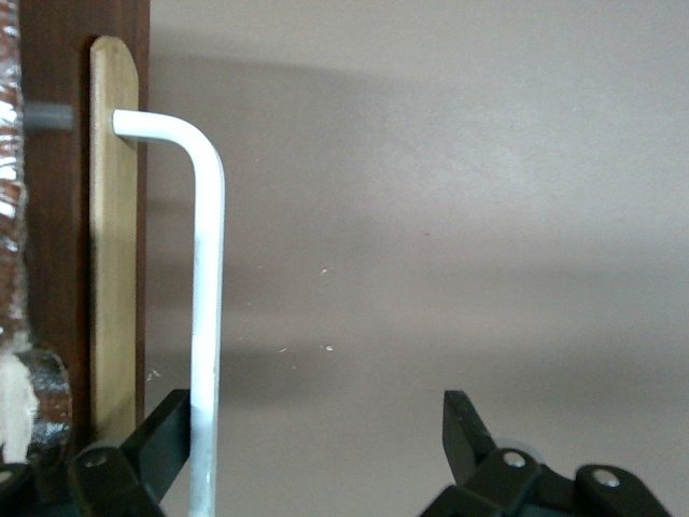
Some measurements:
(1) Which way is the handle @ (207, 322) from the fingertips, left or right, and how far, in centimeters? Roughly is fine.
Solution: 3 centimeters to the left, more or less.
